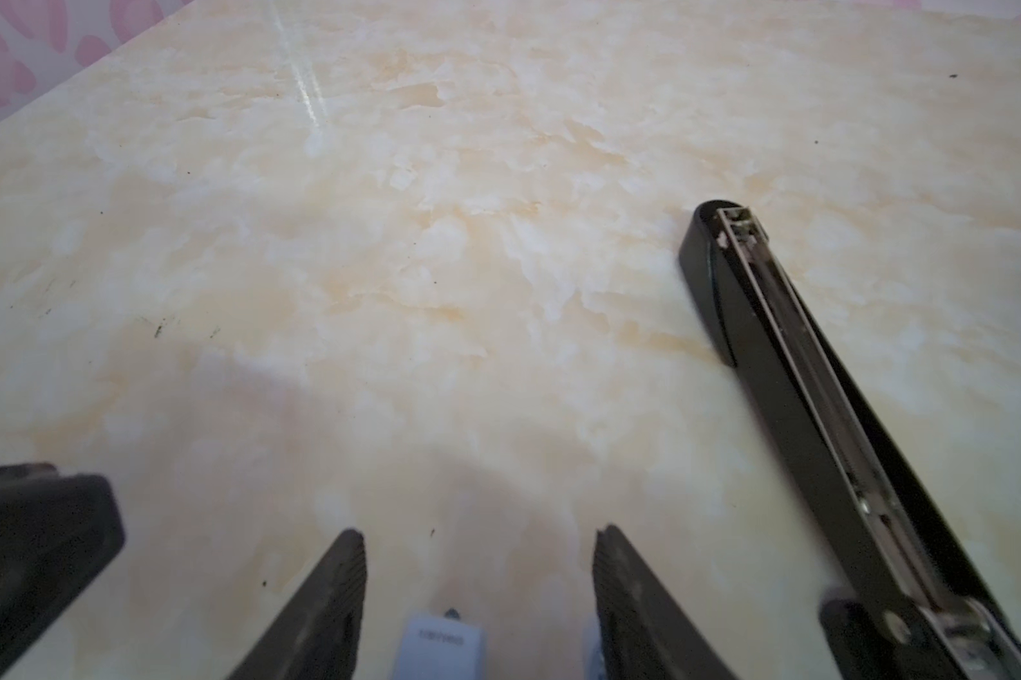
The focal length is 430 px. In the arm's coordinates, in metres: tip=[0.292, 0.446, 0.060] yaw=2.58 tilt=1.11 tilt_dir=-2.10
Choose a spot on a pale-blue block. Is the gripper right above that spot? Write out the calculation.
Pale-blue block: at (441, 644)
Spot straight below the gripper: (483, 581)
Error right in the picture ~ -0.010 m
Error up in the picture ~ -0.016 m
Picture right, in the arm's axes = (cos(yaw), sin(yaw)) = (cos(2.58), sin(2.58)) = (-0.846, 0.533)
Picture up, in the arm's axes = (-sin(yaw), cos(yaw)) = (-0.533, -0.846)
Move = error right * picture right + error up * picture up = -0.010 * (-0.846, 0.533) + (-0.016) * (-0.533, -0.846) = (0.017, 0.008) m
Goal = tip + move = (0.292, 0.446) + (0.017, 0.008) = (0.309, 0.454) m
Distance to move = sqrt(0.017**2 + 0.008**2) = 0.019 m
Lined up (within 0.02 m)? 0.019 < 0.02, so yes
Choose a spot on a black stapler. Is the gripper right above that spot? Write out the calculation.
Black stapler: at (798, 384)
Spot straight below the gripper: (483, 581)
Error right in the picture ~ 0.104 m
Error up in the picture ~ 0.047 m
Picture right, in the arm's axes = (cos(yaw), sin(yaw)) = (cos(2.58), sin(2.58)) = (-0.846, 0.533)
Picture up, in the arm's axes = (-sin(yaw), cos(yaw)) = (-0.533, -0.846)
Move = error right * picture right + error up * picture up = 0.104 * (-0.846, 0.533) + 0.047 * (-0.533, -0.846) = (-0.113, 0.016) m
Goal = tip + move = (0.292, 0.446) + (-0.113, 0.016) = (0.179, 0.462) m
Distance to move = sqrt((-0.113)**2 + 0.016**2) = 0.114 m
Lined up (within 0.02 m)? 0.114 >= 0.02, so no
